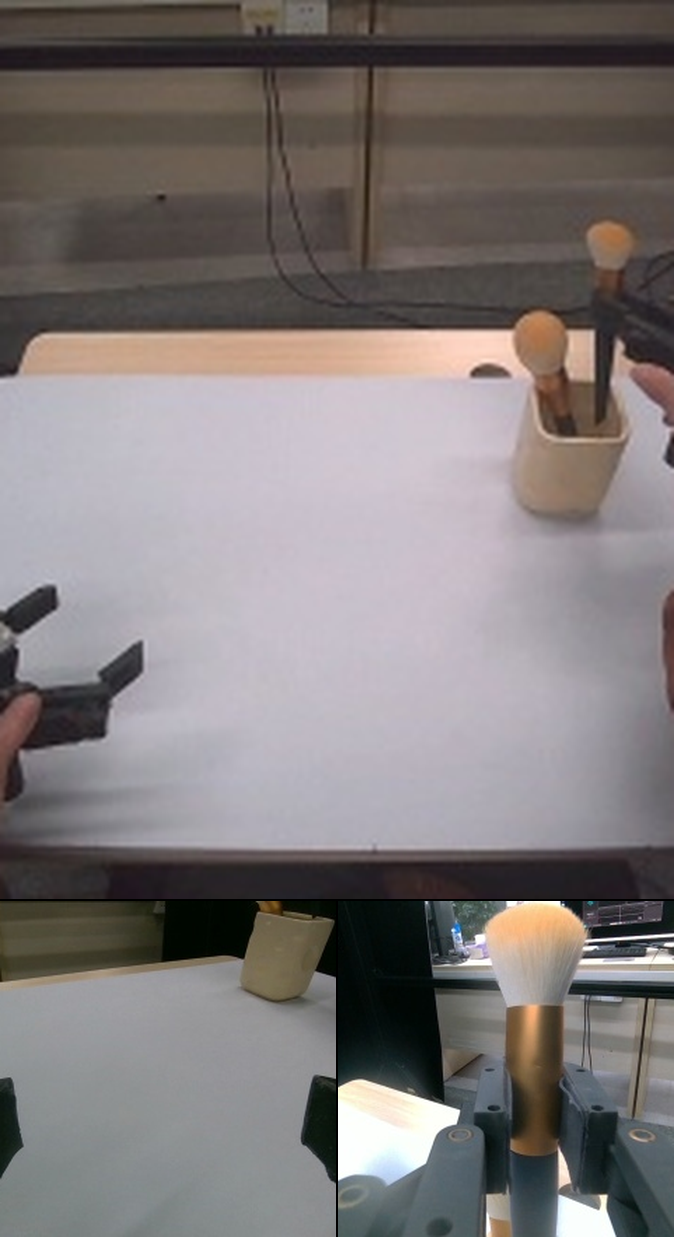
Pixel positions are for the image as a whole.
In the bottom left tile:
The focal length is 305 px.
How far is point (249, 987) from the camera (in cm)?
45.5
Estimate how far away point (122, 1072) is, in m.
0.27
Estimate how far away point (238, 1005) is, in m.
0.42
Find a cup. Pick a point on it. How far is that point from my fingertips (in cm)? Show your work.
Where the fingertips would meet: at (156, 1089), depth ≈ 11.4 cm
Cup: at (286, 953), depth ≈ 39.8 cm
Forward = object depth - fingertip depth = 39.8 - 11.4 = 28.4 cm
Right of the fingertips ≈ 19.5 cm
Down from the fingertips ≈ -16.0 cm
Distance = √(forward² + right² + down²) = √(28.4² + 19.5² + (-16.0)²) = 38.0 cm
